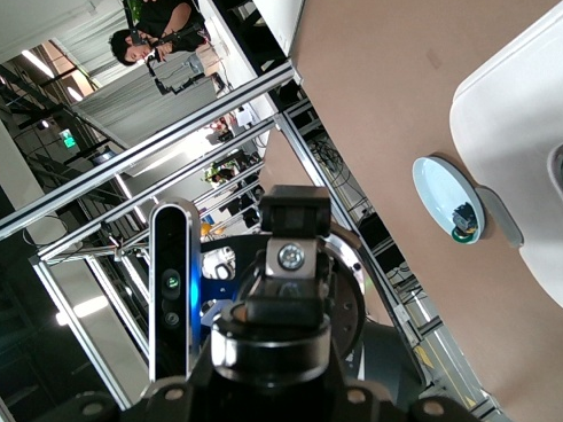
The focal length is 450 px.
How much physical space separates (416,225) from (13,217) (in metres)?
1.085

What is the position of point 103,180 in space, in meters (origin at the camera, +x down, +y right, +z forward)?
(-0.087, -0.505, 1.286)

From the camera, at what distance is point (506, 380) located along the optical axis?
1093mm

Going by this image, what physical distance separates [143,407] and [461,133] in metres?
0.345

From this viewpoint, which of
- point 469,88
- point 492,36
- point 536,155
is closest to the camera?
point 536,155

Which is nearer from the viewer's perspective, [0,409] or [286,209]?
[286,209]

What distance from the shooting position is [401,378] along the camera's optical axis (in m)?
0.237

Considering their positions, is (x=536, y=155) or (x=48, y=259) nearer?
(x=536, y=155)

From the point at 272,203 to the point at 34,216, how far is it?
4.257 ft

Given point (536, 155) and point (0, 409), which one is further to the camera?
point (0, 409)

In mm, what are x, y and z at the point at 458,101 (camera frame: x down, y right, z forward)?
(-91, 147, 360)

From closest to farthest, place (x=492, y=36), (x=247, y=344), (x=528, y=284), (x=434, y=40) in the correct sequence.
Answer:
(x=247, y=344), (x=492, y=36), (x=434, y=40), (x=528, y=284)

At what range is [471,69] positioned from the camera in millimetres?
570

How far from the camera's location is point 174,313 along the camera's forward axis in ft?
0.645

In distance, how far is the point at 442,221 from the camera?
868mm

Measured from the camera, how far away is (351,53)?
34.93 inches

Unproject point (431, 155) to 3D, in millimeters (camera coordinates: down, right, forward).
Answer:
(-103, 279, 807)

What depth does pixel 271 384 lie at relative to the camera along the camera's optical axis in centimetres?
11.5

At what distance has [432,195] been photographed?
85.8 cm

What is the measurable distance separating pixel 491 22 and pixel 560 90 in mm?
290

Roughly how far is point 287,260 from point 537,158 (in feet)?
0.825

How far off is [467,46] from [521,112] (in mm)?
305

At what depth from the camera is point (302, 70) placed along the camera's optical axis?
49.15 inches
